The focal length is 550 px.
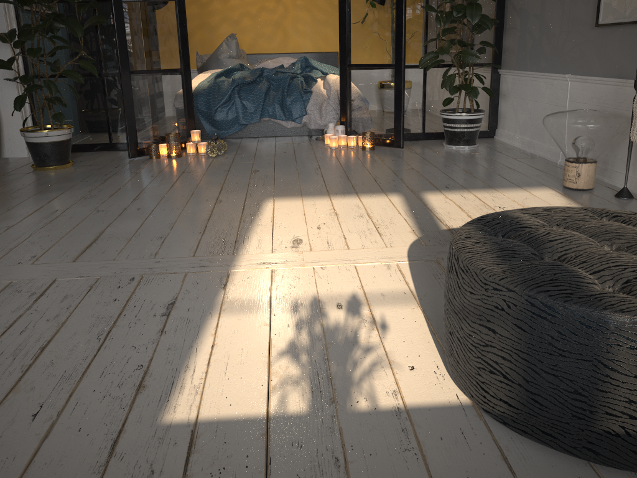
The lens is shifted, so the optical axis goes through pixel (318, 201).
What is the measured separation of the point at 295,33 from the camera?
712cm

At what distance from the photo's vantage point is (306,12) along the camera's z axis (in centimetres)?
706

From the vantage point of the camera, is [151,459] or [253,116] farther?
[253,116]

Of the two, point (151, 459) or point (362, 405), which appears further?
point (362, 405)

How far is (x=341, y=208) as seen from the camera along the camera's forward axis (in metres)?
2.83

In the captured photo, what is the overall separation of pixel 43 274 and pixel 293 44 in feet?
18.5

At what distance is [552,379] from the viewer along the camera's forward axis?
1032mm

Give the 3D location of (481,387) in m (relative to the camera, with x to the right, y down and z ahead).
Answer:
(0.35, 0.40, 1.18)

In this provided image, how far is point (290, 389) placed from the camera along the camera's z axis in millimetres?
1325

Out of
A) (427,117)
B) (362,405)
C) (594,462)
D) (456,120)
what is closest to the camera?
(594,462)

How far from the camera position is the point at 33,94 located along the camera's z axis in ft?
14.9

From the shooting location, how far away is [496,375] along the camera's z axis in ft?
3.70

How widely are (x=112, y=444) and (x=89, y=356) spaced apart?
0.40 m

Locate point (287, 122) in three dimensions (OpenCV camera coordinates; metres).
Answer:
(-0.29, -0.74, 5.17)

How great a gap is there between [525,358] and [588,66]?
2.92 metres

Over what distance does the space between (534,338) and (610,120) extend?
2.20 metres

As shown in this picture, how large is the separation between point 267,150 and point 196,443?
352cm

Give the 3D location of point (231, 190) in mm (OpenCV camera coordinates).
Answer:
(-516, -67, 3271)

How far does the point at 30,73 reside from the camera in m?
4.51

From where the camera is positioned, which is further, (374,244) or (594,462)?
(374,244)

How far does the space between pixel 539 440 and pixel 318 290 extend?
91 cm

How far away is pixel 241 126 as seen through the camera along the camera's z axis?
16.9ft

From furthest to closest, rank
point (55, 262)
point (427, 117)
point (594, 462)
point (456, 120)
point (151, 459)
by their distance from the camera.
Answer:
1. point (427, 117)
2. point (456, 120)
3. point (55, 262)
4. point (151, 459)
5. point (594, 462)
